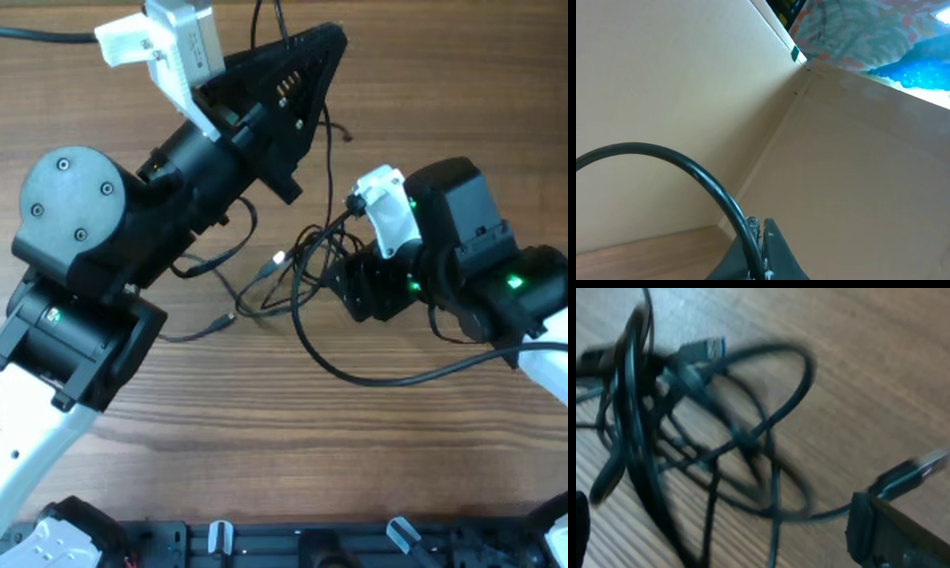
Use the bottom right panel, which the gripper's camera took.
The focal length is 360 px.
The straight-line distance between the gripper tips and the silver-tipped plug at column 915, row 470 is 7.4 in.
